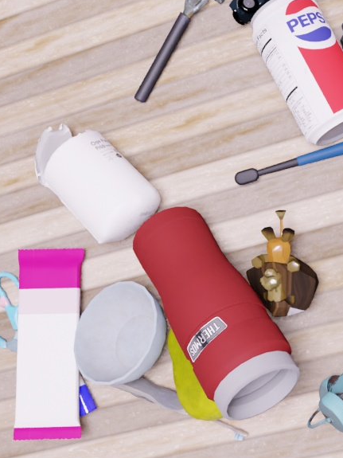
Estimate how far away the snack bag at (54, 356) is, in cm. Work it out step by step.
Edges: (51, 248), (46, 439)
Physical size: about 19.7 cm
Size in pixels = sqrt((51 - 46)^2 + (439 - 248)^2) = 191 px
Focal length: about 730 px
Distance = focal length * physical size / size in pixels = 730 * 19.7 / 191 = 75.3 cm
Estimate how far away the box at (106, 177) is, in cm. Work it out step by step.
Edges: (43, 131), (139, 227)
Physical size: about 13.7 cm
Size in pixels = sqrt((139 - 43)^2 + (227 - 131)^2) = 136 px
Distance = focal length * physical size / size in pixels = 730 * 13.7 / 136 = 73.5 cm
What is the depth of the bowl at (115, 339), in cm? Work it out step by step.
Edges: (119, 281), (119, 384)
Physical size: about 10.3 cm
Size in pixels = 384 - 281 = 103 px
Distance = focal length * physical size / size in pixels = 730 * 10.3 / 103 = 73.0 cm
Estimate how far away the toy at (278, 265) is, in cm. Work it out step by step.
Edges: (263, 228), (304, 311)
Physical size: about 8.9 cm
Size in pixels = sqrt((304 - 263)^2 + (311 - 228)^2) = 93 px
Distance = focal length * physical size / size in pixels = 730 * 8.9 / 93 = 69.9 cm
